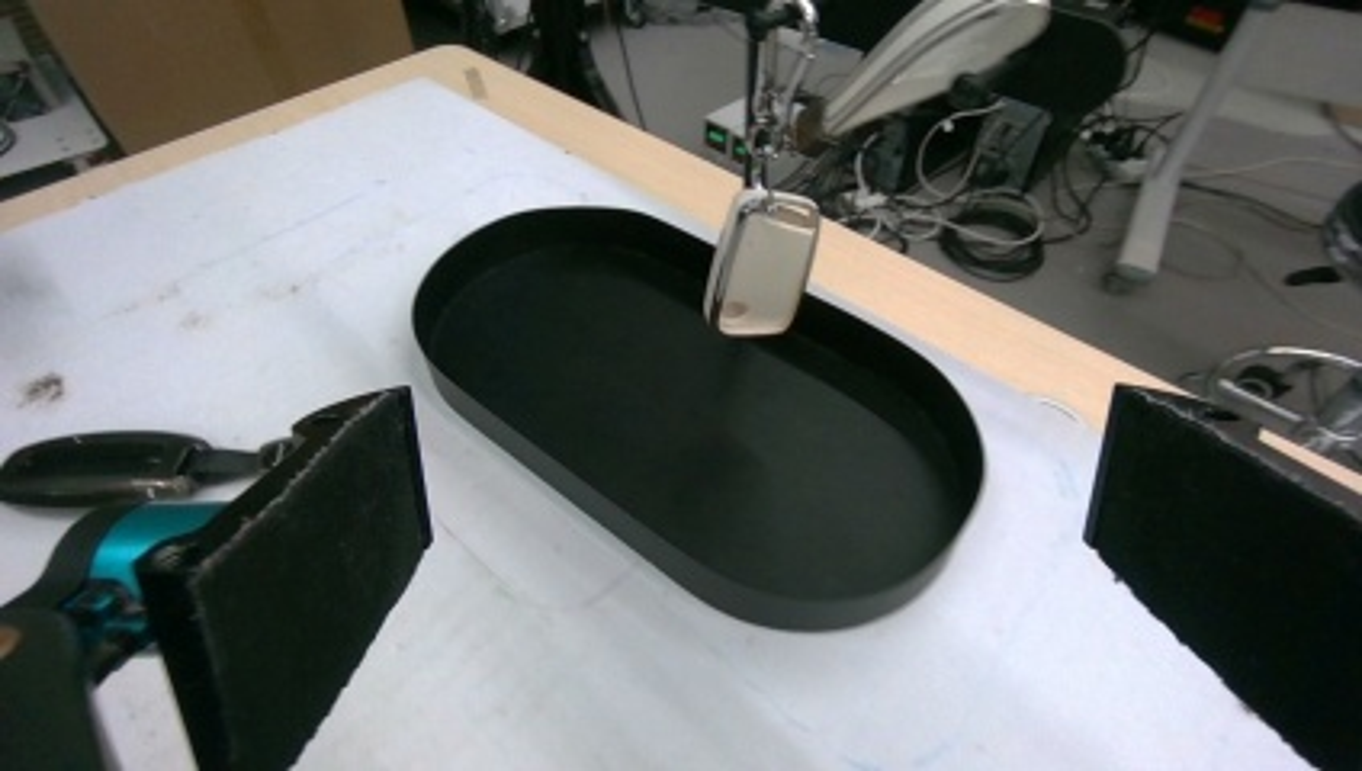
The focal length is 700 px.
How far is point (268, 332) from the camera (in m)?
0.383
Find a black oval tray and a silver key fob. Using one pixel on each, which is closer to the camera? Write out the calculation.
Black oval tray: pixel (772, 457), depth ~ 32.3 cm
Silver key fob: pixel (769, 239), depth ~ 26.9 cm
Depths: 26.9 < 32.3
Closer: silver key fob
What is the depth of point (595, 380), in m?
0.356
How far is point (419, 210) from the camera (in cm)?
46.1
